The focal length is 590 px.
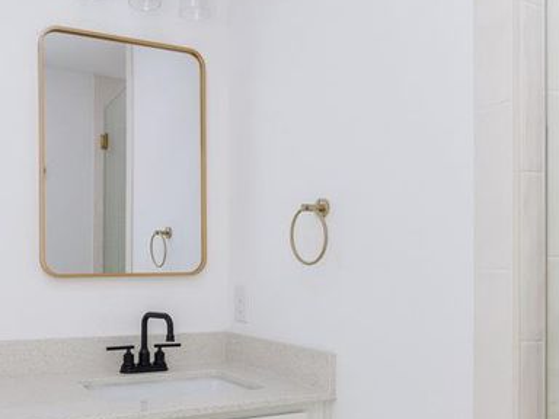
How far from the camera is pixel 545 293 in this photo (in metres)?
1.26

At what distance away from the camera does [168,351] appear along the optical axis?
6.63 feet

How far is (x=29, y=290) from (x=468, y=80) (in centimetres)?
135

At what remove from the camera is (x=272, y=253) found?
1953mm

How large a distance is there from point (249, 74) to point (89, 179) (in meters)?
0.67

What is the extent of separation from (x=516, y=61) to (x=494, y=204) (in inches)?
10.7

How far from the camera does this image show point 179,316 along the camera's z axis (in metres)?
2.07

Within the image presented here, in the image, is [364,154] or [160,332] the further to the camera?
[160,332]

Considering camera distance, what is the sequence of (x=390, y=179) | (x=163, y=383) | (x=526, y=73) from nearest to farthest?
(x=526, y=73), (x=390, y=179), (x=163, y=383)

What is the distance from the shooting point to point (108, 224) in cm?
195

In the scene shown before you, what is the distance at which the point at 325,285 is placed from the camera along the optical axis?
1.72 meters

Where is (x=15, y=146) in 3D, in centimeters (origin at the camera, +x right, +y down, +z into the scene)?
(-85, -21, 182)

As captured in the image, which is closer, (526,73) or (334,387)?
(526,73)

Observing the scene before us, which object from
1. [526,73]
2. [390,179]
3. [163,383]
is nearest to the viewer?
[526,73]

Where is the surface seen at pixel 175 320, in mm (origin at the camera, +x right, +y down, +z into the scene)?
(-372, 397, 2060)

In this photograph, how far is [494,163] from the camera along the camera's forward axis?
1.30 metres

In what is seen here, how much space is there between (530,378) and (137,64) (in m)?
1.53

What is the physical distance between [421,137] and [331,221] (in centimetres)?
36

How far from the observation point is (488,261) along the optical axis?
130 cm

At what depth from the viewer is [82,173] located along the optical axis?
6.31ft

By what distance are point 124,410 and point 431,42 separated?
1.10 metres

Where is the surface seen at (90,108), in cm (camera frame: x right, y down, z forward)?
(-64, -34, 197)

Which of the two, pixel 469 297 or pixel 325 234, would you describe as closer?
pixel 469 297
